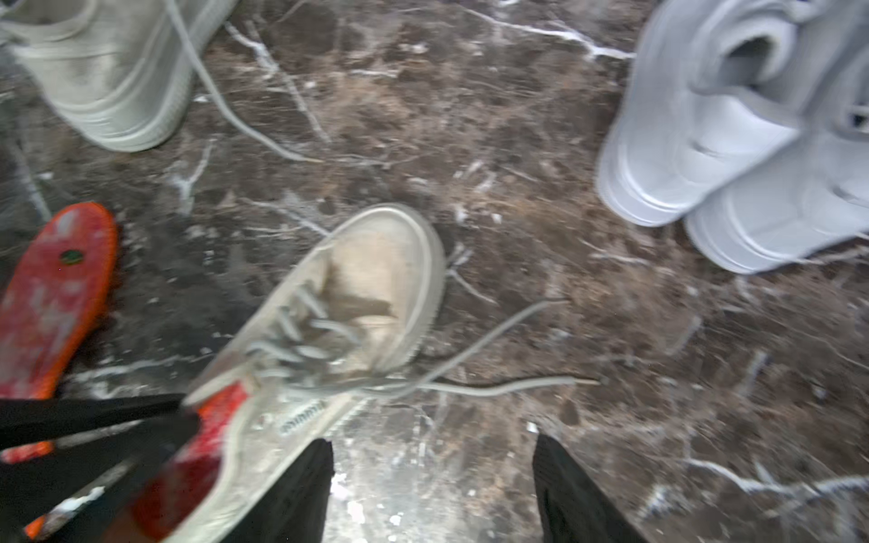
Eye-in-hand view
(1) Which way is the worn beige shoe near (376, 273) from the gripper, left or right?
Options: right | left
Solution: left
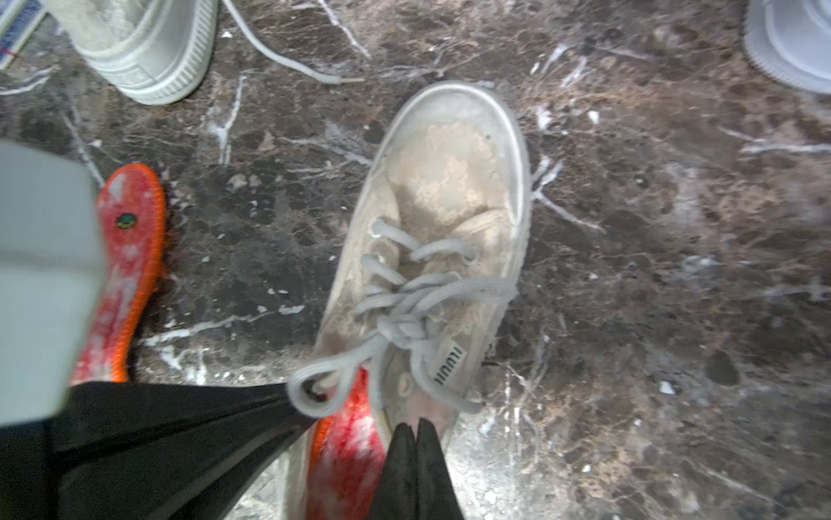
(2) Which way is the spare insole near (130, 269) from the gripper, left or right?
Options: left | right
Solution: left
